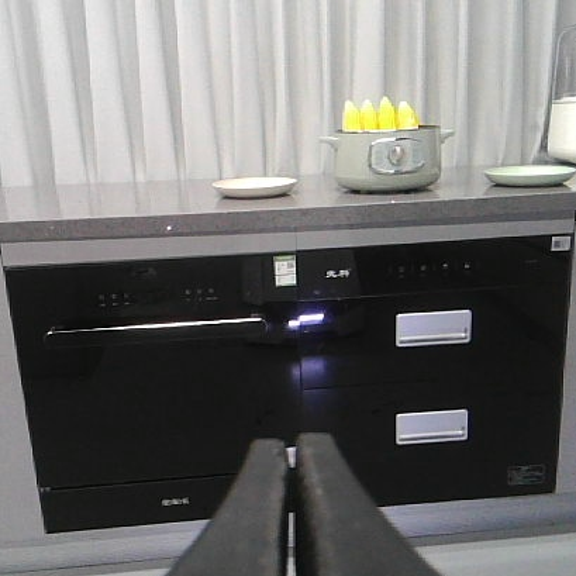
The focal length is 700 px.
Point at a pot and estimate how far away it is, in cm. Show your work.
Location: (396, 161)
Endpoints: (386, 131), (390, 190)
Apparent size = √((390 - 386)² + (190 - 131)²) = 59 px
Real size ≈ 12.3 cm
Depth = focal length · real size / apparent size = 700 · 12.3 / 59 = 145.9 cm
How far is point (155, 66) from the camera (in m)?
1.909
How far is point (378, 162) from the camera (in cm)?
148.8
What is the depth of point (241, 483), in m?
0.098
